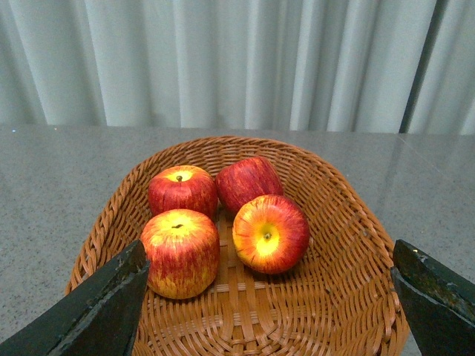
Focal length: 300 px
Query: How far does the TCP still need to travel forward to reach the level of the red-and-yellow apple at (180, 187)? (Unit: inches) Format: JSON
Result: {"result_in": 6.7}
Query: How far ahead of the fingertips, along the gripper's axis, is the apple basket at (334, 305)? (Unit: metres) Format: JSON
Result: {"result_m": 0.083}
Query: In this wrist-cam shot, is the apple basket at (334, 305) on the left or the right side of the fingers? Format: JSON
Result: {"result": "right"}
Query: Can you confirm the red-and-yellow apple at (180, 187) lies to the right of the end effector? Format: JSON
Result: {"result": false}
